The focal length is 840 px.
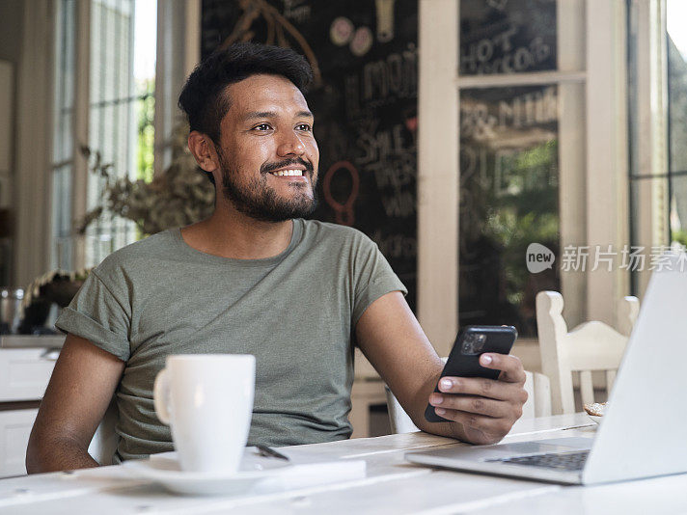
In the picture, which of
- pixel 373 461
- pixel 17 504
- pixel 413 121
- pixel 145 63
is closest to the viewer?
pixel 17 504

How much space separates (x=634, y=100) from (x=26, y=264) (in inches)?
137

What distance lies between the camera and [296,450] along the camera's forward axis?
91 centimetres

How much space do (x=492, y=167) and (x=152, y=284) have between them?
69.1 inches

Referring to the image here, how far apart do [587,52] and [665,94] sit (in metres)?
0.30

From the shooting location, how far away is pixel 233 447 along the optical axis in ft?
2.13

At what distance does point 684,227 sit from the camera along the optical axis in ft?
8.63

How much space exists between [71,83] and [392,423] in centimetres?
403

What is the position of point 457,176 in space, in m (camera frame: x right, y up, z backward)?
(0.38, 0.27, -2.78)

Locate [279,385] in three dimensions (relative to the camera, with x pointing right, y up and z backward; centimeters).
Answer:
(-10, -20, -129)

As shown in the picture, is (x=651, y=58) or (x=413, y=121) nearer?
(x=651, y=58)

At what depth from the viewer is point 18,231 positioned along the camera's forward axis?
4.79 m

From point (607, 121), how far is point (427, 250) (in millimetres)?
692

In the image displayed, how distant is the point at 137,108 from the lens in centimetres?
444

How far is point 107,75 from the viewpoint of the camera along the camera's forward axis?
456 cm

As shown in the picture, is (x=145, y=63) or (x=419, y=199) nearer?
(x=419, y=199)

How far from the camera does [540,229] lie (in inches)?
107

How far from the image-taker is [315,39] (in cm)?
353

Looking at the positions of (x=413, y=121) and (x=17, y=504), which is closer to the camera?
(x=17, y=504)

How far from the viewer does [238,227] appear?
1.44 metres

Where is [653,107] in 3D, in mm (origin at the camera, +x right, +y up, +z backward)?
(977, 473, -2634)

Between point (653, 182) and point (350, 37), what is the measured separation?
140 centimetres

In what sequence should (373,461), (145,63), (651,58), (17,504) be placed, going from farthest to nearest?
(145,63) > (651,58) > (373,461) > (17,504)
